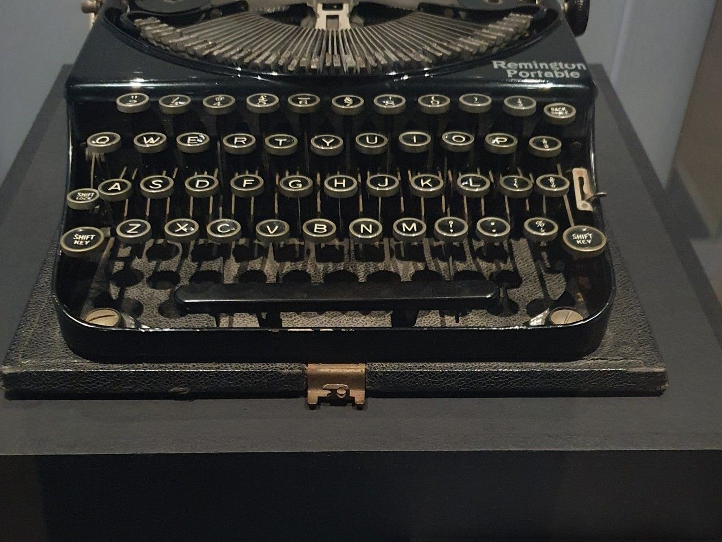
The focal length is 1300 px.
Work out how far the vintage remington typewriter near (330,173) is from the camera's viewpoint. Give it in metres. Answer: Maybe 0.589 metres.
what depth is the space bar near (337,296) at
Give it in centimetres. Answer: It's 53.1 centimetres away.
